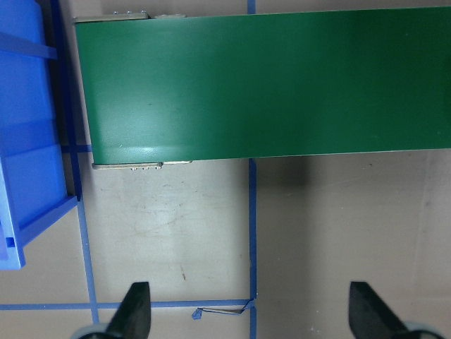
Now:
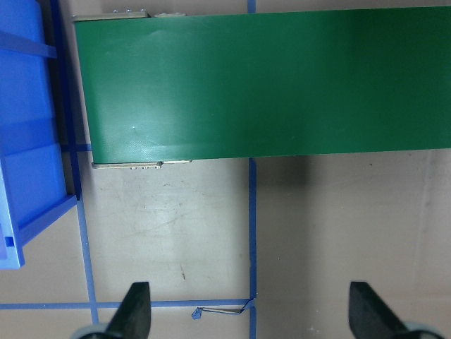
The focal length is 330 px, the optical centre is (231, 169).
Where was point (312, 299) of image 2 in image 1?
[312, 299]
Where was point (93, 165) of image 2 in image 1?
[93, 166]
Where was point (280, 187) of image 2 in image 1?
[280, 187]
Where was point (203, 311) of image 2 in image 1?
[203, 312]
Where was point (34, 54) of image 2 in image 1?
[35, 55]
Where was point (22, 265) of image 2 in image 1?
[22, 265]
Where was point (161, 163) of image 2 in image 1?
[161, 164]
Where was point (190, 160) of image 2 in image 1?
[190, 161]
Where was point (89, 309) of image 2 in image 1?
[89, 310]
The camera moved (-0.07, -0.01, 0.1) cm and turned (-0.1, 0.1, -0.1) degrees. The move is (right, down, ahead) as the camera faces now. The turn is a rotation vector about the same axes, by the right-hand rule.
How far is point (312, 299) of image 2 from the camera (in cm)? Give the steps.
Match in image 1: (312, 299)
Lens distortion: small
Corrected for the turn = (312, 299) rotated by (0.1, -0.1, 0.1) degrees = (311, 298)
Shift in x = 311 − 312 = -1 px, too small to triangulate
Depth ≈ 49.9 cm
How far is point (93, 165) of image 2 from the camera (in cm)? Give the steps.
Match in image 1: (93, 166)
Lens distortion: small
Corrected for the turn = (93, 166) rotated by (0.1, -0.1, 0.1) degrees = (92, 165)
Shift in x = 92 − 93 = -1 px, too small to triangulate
Depth ≈ 37.8 cm
